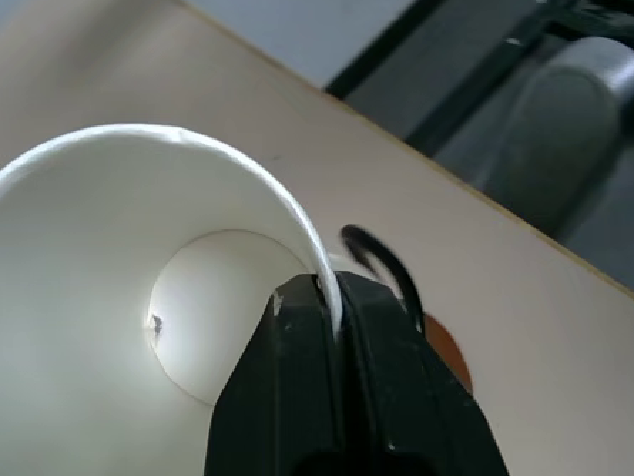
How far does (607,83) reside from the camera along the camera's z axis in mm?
422

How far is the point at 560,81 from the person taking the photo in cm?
43.4

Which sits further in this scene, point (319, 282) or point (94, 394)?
point (94, 394)

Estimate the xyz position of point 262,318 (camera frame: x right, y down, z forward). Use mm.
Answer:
(-7, 11, 75)

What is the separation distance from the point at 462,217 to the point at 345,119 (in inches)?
4.05

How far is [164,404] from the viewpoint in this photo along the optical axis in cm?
13.8

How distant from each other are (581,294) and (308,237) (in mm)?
242

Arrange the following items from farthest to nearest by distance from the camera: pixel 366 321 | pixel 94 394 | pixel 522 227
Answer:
pixel 522 227 > pixel 94 394 > pixel 366 321

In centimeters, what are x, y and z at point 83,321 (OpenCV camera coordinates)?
(-5.4, 1.9, 12.6)

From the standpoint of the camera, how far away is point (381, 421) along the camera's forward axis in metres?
0.061

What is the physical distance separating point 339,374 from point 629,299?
0.260 m

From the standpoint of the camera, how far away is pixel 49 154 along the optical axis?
8.1 cm

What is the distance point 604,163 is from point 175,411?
404 millimetres

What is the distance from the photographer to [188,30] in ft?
1.439

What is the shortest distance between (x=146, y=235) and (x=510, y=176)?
0.380m

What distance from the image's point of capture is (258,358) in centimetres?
6.8

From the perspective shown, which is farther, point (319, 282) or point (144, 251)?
point (144, 251)

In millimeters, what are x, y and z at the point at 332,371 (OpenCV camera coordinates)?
(2, 16, 67)

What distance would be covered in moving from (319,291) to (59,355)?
67mm

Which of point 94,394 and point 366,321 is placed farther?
point 94,394

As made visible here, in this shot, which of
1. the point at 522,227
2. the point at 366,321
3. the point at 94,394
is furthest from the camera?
the point at 522,227

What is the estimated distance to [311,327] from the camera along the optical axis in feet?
0.238

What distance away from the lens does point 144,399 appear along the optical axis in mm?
135
